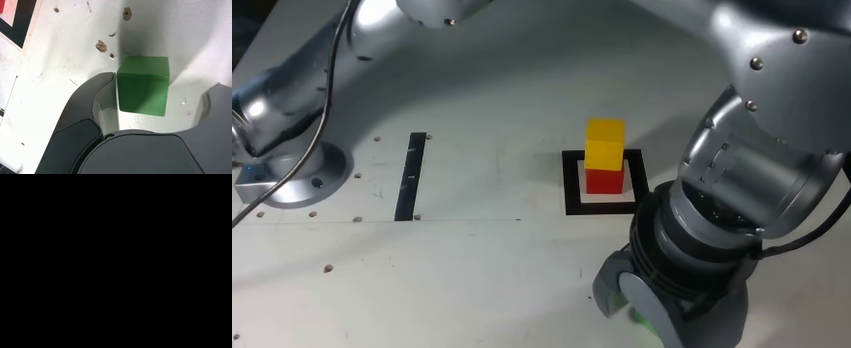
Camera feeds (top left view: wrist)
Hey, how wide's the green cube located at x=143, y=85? 37 millimetres
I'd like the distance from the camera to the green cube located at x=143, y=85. 104 millimetres
